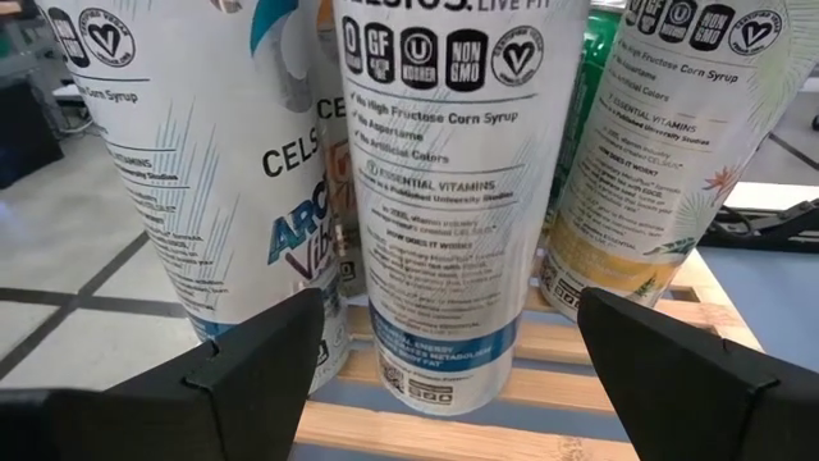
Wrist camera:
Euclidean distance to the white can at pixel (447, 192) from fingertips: 1.2 in
